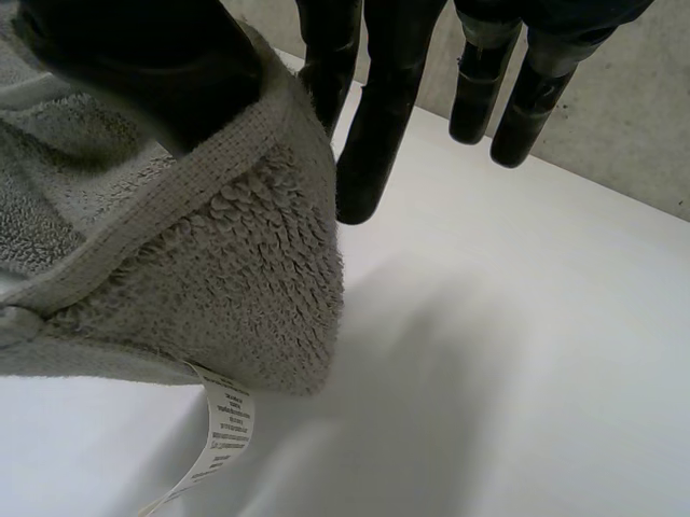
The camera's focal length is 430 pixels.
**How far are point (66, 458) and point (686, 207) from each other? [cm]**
70.4 centimeters

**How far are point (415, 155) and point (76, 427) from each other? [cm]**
45.3 centimeters

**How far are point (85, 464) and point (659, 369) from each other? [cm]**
43.5 centimeters

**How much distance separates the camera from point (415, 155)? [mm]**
547 millimeters

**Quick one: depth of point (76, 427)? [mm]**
252 millimeters

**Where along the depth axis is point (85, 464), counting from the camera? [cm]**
24.0 centimeters

